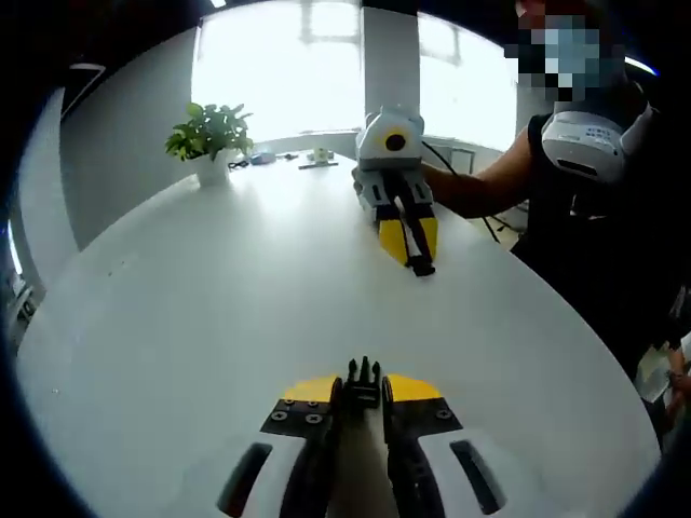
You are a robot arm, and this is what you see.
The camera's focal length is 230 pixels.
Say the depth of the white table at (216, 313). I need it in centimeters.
Depth: 17 cm.
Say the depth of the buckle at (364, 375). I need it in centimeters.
Depth: 13 cm.
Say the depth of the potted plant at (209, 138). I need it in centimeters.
Depth: 58 cm.
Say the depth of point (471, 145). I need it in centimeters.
Depth: 223 cm.
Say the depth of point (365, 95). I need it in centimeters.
Depth: 179 cm.
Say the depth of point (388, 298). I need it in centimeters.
Depth: 19 cm.
